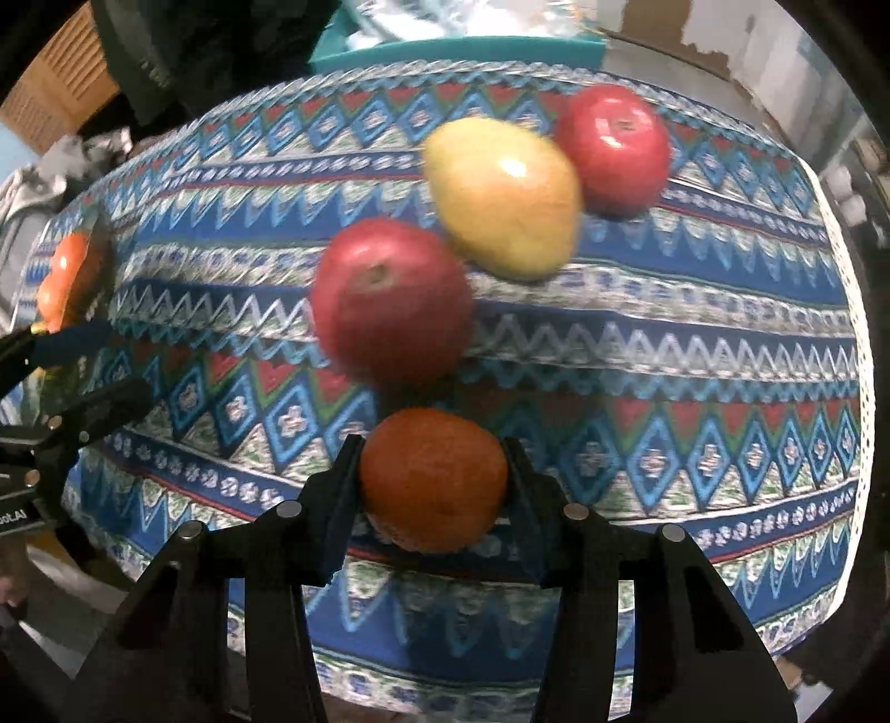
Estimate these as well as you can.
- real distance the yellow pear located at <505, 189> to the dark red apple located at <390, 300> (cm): 6.0
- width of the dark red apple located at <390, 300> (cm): 5.9
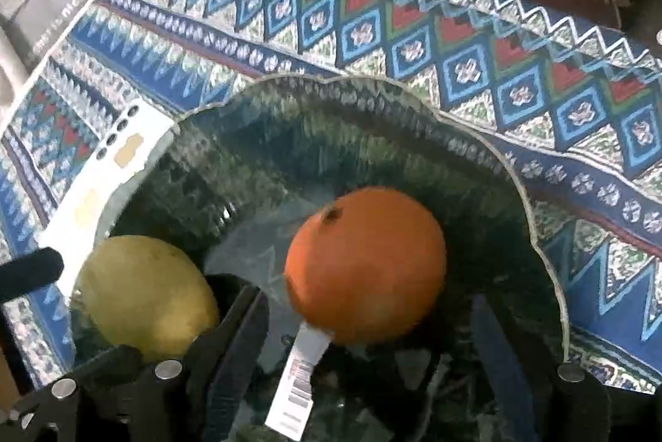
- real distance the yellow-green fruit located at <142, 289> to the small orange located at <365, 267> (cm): 11.3
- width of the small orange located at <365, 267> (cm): 5.9
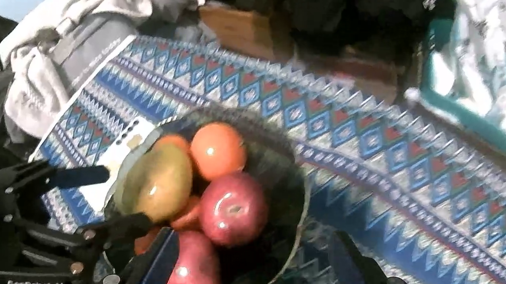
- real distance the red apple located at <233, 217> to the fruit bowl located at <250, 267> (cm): 5.2
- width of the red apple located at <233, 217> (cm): 6.2
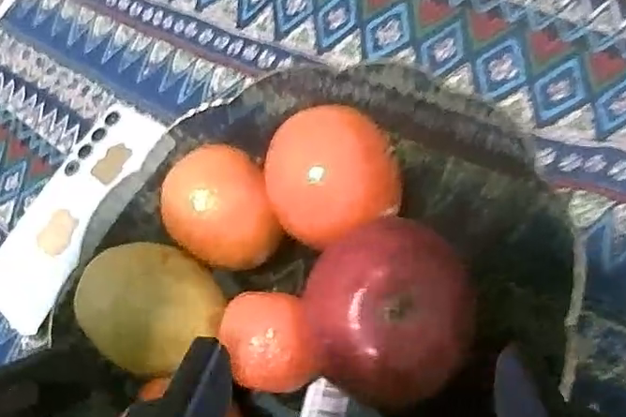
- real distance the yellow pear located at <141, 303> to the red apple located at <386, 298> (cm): 11.4
